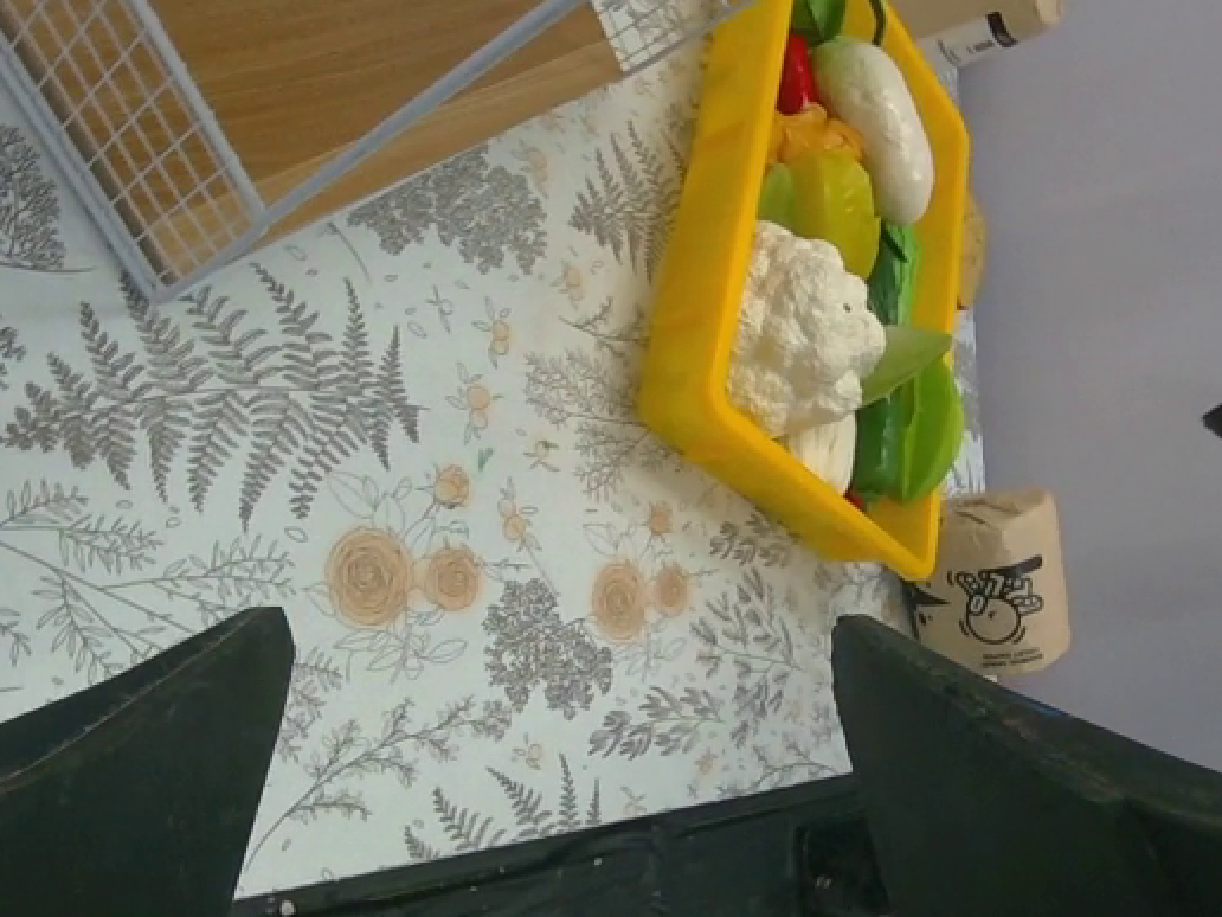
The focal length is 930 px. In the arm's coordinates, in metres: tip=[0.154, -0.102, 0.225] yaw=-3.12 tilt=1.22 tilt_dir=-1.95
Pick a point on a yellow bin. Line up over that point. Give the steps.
Yellow bin: pixel (683, 404)
Where the gripper would land: (82, 653)
Gap right in the image ≈ 0.250 m
Gap up in the image ≈ 0.127 m
Image right, in the arm's axes = (cos(yaw), sin(yaw)) = (cos(-3.12), sin(-3.12)) = (-1.000, -0.022)
Image up, in the arm's axes = (-sin(yaw), cos(yaw)) = (0.022, -1.000)
Move = gap right × image right + gap up × image up = 0.250 × (-1.000, -0.022) + 0.127 × (0.022, -1.000) = (-0.247, -0.133) m
New position = tip + move = (0.154, -0.102) + (-0.247, -0.133) = (-0.093, -0.235) m
Distance to move = √((-0.247)² + (-0.133)²) = 0.281 m
Lined up before moving (within 0.02 m)? 0.281 ≥ 0.02, so no
